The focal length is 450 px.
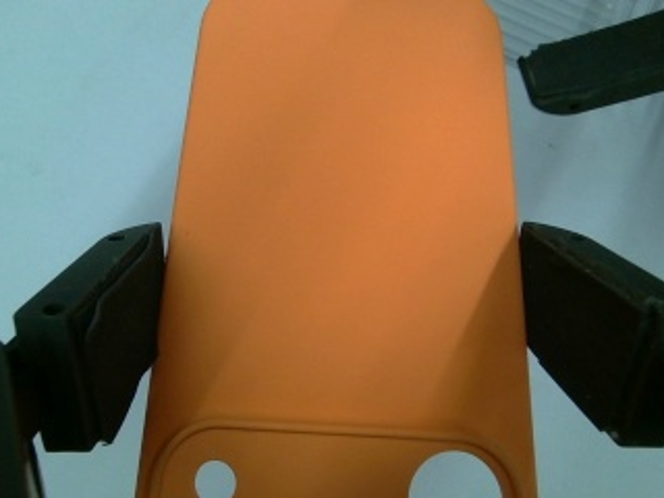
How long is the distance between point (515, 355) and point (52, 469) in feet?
0.660

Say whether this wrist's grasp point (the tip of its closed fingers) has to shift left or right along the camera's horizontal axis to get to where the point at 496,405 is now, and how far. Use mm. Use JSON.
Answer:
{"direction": "right", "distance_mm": 25}

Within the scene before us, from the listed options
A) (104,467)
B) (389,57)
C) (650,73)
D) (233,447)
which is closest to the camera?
(233,447)

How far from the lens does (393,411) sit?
8.2 cm

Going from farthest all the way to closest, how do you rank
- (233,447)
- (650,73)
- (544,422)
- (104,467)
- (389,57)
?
(544,422)
(104,467)
(650,73)
(389,57)
(233,447)

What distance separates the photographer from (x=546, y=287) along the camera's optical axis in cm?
8.6

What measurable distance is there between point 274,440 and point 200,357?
0.067 ft

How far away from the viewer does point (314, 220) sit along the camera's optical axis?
0.090 meters

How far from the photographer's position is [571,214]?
24.3 centimetres

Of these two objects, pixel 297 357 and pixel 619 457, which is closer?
pixel 297 357

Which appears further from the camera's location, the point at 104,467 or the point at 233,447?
the point at 104,467

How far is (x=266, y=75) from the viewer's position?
9.9 cm

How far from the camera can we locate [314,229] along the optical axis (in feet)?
0.296

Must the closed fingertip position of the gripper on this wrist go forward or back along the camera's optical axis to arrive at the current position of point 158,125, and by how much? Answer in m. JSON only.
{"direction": "forward", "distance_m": 0.127}

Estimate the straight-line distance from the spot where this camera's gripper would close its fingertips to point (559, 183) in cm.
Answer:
18.3

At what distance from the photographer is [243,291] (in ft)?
0.284

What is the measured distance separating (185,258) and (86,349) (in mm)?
29

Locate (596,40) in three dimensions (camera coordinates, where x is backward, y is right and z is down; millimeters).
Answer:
(-133, 76, -60)

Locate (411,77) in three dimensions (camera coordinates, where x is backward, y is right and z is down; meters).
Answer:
(-0.100, 0.017, -0.038)

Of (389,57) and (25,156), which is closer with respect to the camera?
(389,57)

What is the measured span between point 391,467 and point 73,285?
60 mm

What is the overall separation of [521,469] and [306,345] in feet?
0.143

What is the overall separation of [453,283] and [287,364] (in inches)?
1.40

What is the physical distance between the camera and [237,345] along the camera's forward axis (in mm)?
84

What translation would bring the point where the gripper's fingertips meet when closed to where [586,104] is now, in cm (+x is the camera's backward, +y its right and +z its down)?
(-2.2, 6.9, -4.4)

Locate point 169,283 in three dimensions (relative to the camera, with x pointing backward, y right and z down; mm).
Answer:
(-87, -32, 7)

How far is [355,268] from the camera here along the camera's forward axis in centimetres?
8.9
